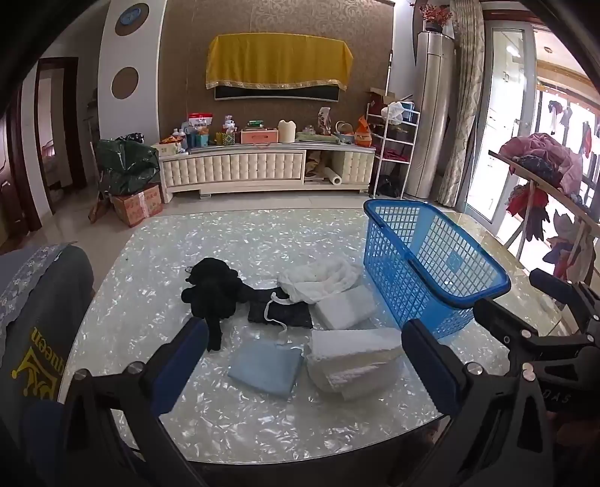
The depth of the cardboard box seen at 137,204 is 128.0 centimetres.
The camera sees the black plush toy seen at 214,289 at a depth of 32.2 centimetres.
For the pearly table seen at 225,412 versus the light blue folded cloth seen at 266,369, the deeper object is the light blue folded cloth.
Of the two, the spot at pixel 409,153 and the crumpled white cloth seen at 319,279, the one nearest the camera is the crumpled white cloth seen at 319,279.
The distance from the white TV cabinet seen at 263,165 to the crumpled white cloth seen at 319,279 is 140.4 centimetres.
